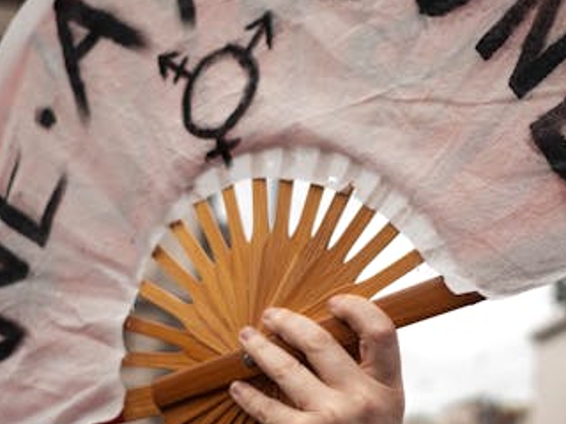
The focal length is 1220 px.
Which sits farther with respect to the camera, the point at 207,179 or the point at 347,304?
the point at 207,179

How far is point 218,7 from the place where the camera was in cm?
174

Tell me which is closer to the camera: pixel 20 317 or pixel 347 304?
pixel 347 304

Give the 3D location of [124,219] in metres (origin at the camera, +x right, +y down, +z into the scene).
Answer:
(-0.23, 0.01, 1.78)

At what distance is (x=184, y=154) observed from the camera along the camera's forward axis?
1750 mm

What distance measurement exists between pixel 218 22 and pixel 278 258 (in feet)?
1.24

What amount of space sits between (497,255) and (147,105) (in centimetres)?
59

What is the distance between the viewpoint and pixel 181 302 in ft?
5.53

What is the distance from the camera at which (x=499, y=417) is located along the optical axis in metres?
69.0

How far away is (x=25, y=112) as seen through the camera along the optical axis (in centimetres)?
186

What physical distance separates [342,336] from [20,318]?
0.59m

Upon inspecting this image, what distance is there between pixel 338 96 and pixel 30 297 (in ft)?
1.83

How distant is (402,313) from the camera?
1.48 meters

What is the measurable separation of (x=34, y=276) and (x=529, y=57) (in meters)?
0.80

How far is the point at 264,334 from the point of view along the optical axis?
151 cm

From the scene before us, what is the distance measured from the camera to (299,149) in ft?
5.43

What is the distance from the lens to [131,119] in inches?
70.5

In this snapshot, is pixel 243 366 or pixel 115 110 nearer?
pixel 243 366

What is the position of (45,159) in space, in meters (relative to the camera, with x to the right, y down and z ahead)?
(-0.36, -0.08, 1.83)

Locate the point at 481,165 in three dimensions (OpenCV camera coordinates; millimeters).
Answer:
(249, -59, 1523)

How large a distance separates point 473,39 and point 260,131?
0.32 metres
